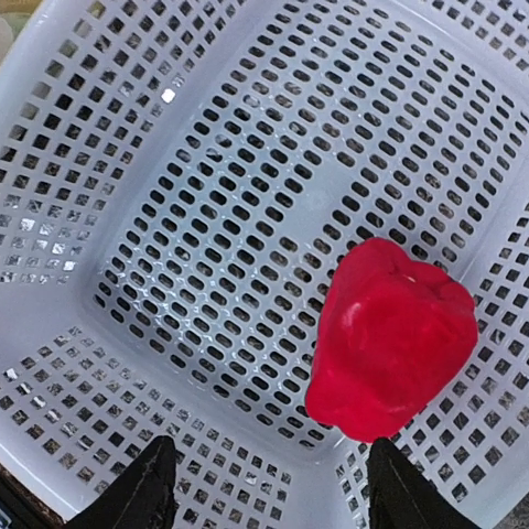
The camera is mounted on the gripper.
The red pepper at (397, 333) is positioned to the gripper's right.
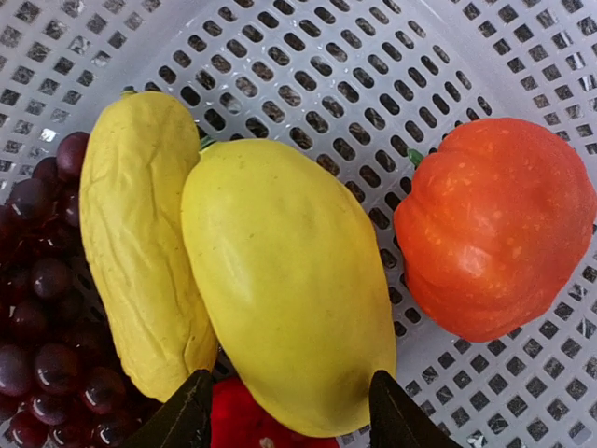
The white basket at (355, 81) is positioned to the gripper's right.
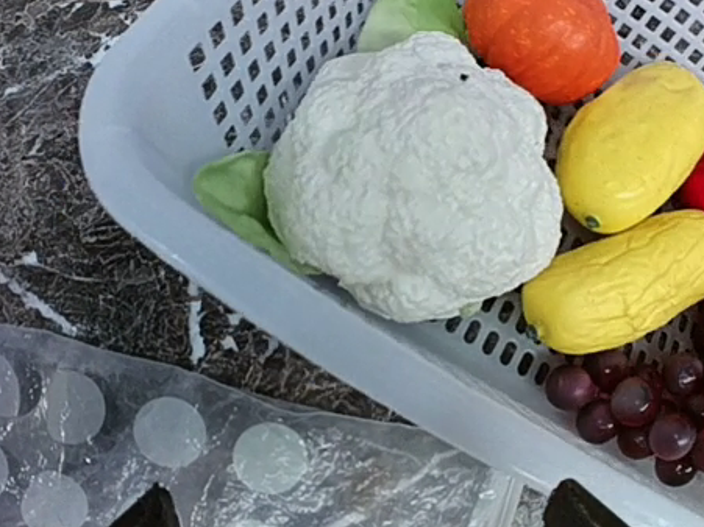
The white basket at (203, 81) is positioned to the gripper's left.
